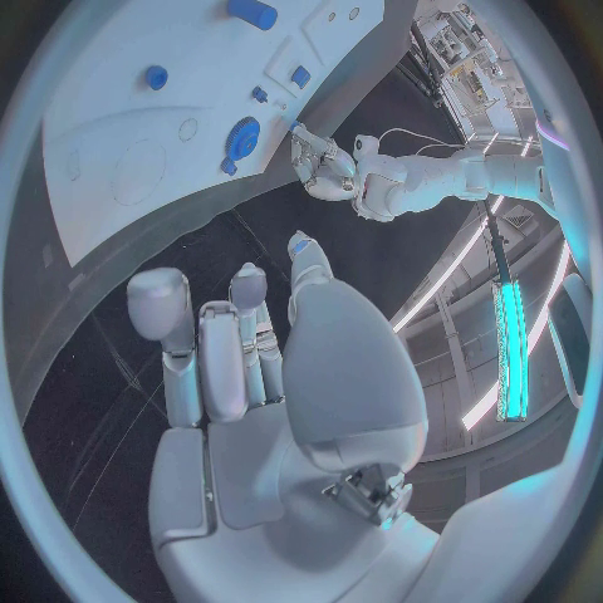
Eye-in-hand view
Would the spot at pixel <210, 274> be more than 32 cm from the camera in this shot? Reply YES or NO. YES
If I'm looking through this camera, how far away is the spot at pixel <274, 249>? 86.1 cm
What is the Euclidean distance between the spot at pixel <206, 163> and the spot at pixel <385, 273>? 106.4 cm
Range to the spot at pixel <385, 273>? 99.3 cm
